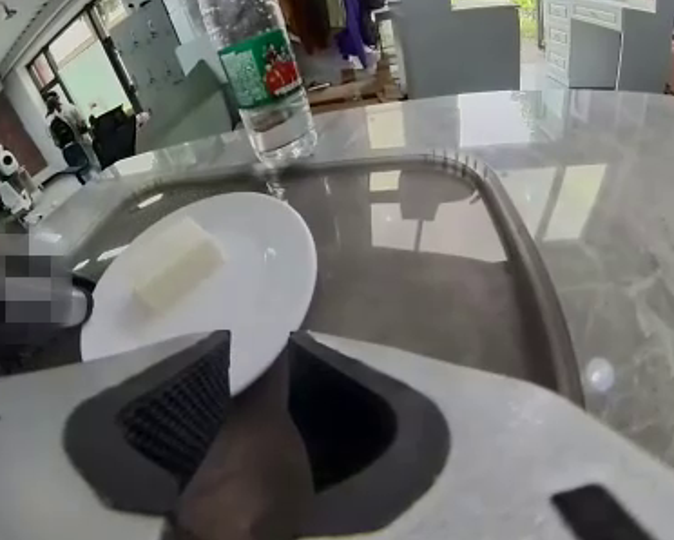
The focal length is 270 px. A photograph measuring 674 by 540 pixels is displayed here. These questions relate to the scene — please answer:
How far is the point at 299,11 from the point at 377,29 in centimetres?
72.7

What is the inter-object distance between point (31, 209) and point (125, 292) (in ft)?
17.82

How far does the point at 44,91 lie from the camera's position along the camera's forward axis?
7.671 feet

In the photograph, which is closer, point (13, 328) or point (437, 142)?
point (13, 328)

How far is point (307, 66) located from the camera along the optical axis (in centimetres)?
206.9

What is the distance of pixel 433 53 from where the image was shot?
1.11 metres

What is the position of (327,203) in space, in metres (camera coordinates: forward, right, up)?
(0.199, -0.006, 0.048)

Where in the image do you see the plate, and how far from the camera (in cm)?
[200,278], 16.1 cm

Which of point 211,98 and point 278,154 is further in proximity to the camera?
point 211,98

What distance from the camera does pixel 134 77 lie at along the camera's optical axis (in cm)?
194.7

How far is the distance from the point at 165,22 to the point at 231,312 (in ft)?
10.18

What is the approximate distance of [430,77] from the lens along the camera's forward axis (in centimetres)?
120.4

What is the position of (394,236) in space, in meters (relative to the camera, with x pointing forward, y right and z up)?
(0.171, 0.035, 0.020)

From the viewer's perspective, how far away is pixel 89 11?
5.155 ft

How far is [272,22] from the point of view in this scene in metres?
0.15

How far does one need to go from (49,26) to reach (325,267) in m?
5.34

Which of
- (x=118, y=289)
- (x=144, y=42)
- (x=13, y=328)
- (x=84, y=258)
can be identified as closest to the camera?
(x=13, y=328)

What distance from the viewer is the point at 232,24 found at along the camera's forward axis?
0.14 meters
